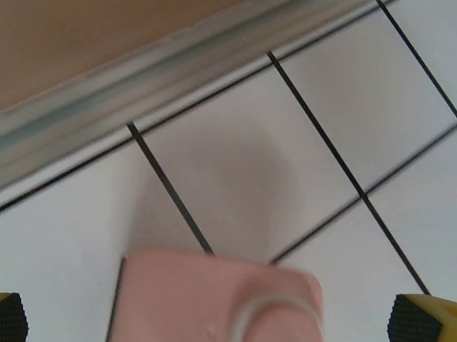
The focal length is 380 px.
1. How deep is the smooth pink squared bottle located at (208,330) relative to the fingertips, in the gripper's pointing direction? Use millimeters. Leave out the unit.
26
